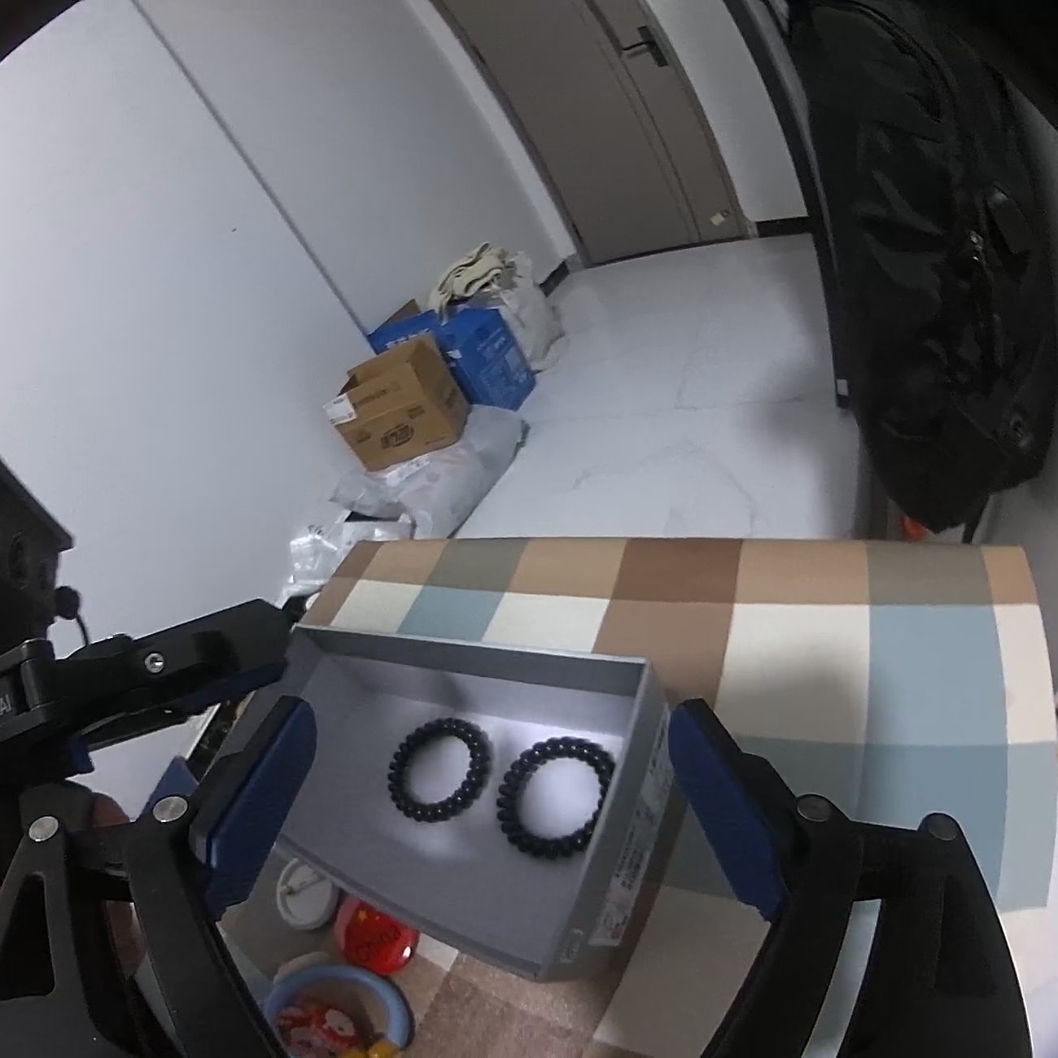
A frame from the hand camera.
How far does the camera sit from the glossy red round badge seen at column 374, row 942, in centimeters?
Looks like 16.3 cm.
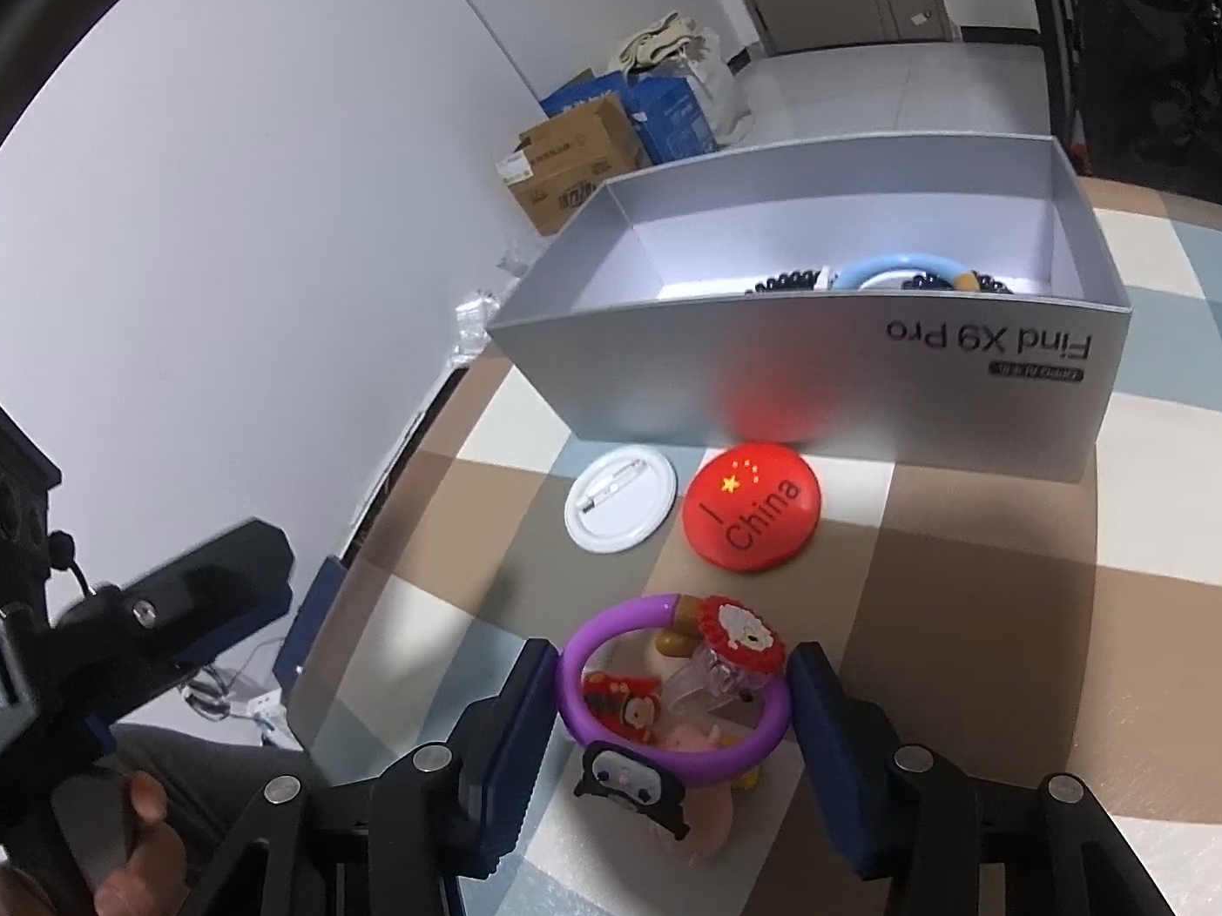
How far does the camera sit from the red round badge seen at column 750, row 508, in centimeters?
Looks like 15.6 cm.
